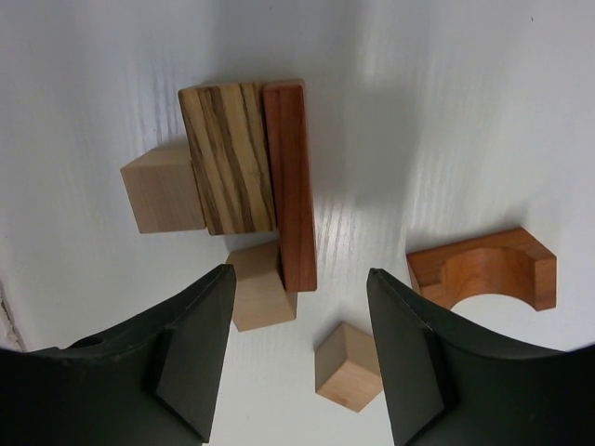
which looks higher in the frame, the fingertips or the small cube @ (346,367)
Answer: In the frame, the fingertips appear higher than the small cube @ (346,367).
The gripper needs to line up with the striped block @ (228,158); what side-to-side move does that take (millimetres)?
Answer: About 26 mm left, I think.
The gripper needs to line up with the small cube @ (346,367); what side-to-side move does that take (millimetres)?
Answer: About 24 mm right, I think.
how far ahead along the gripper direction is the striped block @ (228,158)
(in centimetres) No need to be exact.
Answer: I'd say 3 cm.
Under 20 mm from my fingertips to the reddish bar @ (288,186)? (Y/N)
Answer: N
